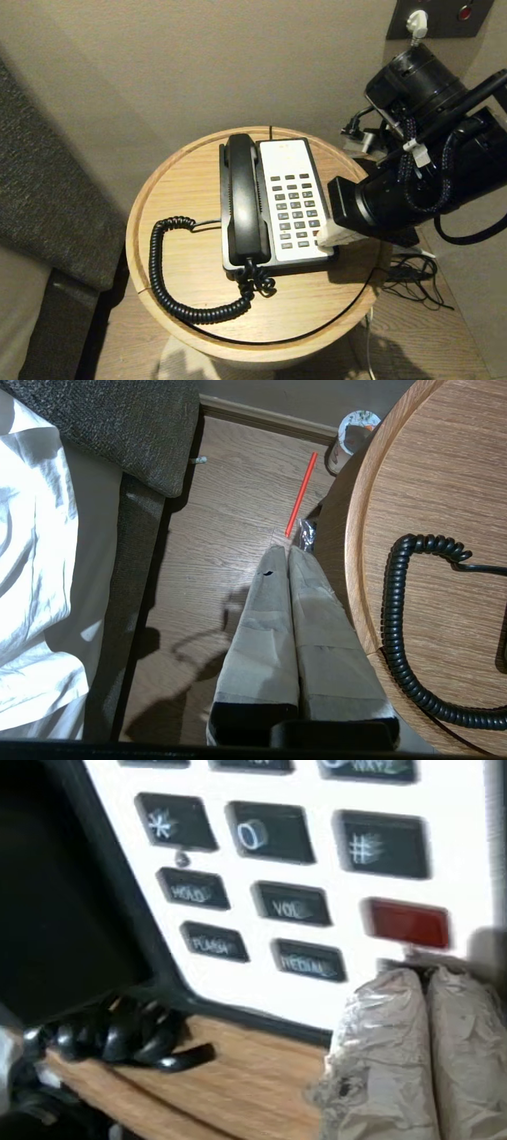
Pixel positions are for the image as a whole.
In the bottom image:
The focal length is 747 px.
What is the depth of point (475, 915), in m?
0.115
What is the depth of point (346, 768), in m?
0.105
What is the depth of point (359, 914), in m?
0.125
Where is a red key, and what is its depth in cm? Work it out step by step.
Pixel: (406, 923)
Opposite edges: (367, 918), (449, 932)
Size in pixels = √((449 - 367)² + (932 - 918)²) = 83 px
Real size ≈ 1.4 cm
Distance from the camera = focal length × real size / size in pixels = 747 × 1.4 / 83 = 12.6 cm
